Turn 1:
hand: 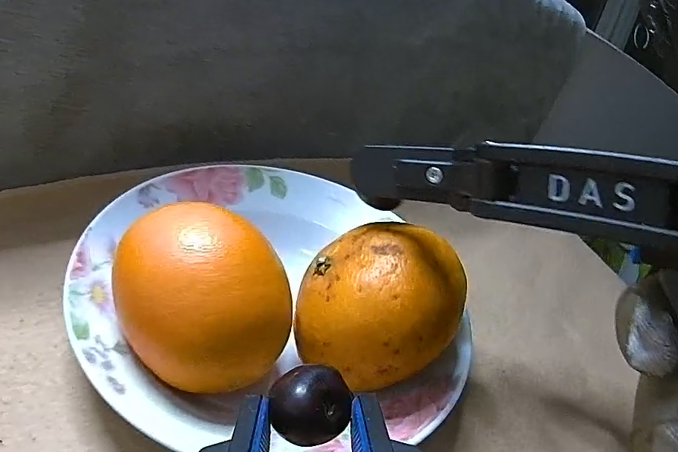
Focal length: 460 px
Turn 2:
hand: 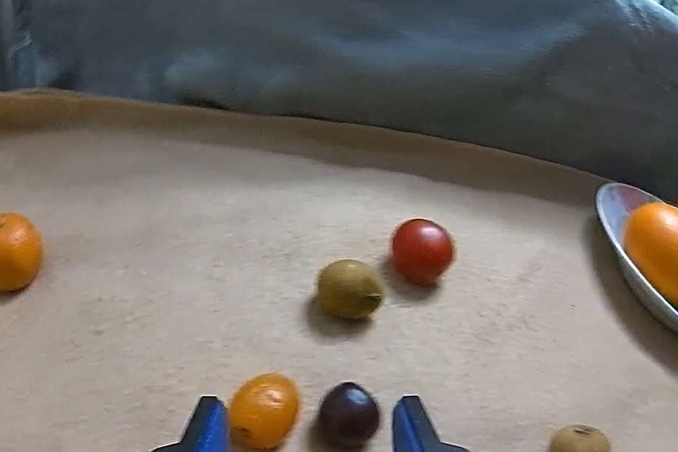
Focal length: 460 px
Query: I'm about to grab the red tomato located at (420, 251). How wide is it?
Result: approximately 3.3 cm
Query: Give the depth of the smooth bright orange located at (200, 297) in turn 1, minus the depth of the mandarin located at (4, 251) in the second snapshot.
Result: -2.4 cm
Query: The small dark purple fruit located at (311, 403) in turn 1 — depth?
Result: approximately 11.5 cm
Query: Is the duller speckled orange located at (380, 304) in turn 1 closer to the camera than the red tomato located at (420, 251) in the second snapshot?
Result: yes
